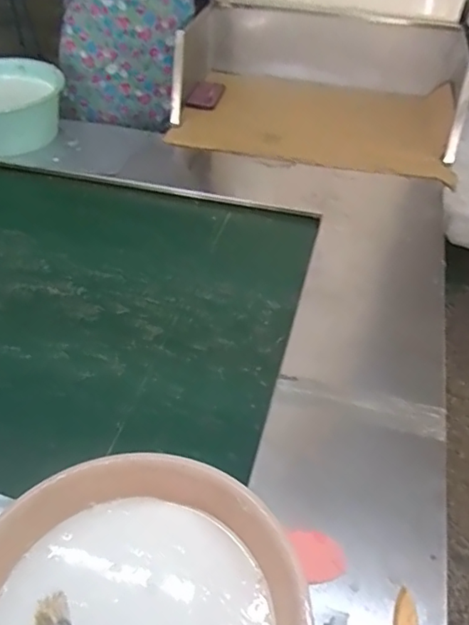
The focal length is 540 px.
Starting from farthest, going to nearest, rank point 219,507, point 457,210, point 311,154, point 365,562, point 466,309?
point 466,309 > point 457,210 > point 311,154 > point 365,562 > point 219,507

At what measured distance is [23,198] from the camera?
126.5 cm

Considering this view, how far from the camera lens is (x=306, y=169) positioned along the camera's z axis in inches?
51.25

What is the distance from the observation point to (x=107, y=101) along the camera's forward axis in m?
1.560

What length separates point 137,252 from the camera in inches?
43.76

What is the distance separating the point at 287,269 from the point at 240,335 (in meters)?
0.195

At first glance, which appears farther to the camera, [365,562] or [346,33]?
[346,33]

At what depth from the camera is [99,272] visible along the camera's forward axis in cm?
105.4

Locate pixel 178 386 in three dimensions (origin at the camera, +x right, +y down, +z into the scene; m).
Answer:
(-0.088, 0.117, 0.838)

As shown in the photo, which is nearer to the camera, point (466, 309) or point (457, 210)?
point (457, 210)

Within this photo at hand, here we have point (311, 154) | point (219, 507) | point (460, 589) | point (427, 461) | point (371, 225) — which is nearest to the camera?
point (219, 507)

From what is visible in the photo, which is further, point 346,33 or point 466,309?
point 466,309

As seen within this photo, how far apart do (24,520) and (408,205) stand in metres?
1.039

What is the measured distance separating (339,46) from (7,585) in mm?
1653

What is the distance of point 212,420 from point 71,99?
118.8 centimetres

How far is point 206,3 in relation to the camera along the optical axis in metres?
1.659

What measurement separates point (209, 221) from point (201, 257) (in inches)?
5.17

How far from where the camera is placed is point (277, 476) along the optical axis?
0.701 m

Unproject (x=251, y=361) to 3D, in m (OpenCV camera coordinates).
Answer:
(0.028, 0.083, 0.885)

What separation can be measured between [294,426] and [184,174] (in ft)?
3.574

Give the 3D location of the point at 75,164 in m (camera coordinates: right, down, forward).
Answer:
(-0.394, -0.360, 1.366)

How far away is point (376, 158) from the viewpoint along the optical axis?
1.509 metres

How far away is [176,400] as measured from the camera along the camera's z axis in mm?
814
